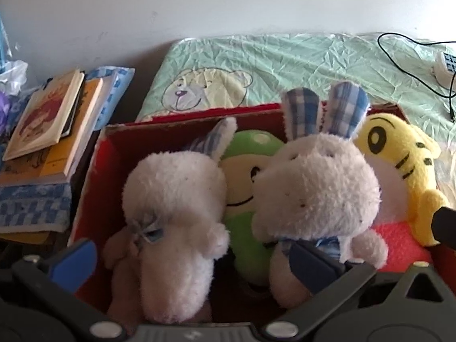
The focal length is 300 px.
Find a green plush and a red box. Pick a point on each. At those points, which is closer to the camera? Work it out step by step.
Green plush: at (249, 151), depth ≈ 23.7 cm
Red box: at (121, 146), depth ≈ 29.6 cm
Compare the depths: 23.7 < 29.6
Closer: green plush
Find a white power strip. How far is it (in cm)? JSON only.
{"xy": [442, 73], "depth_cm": 38.9}
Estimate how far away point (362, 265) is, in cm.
8.7
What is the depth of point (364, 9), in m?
0.48
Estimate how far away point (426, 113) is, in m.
0.37
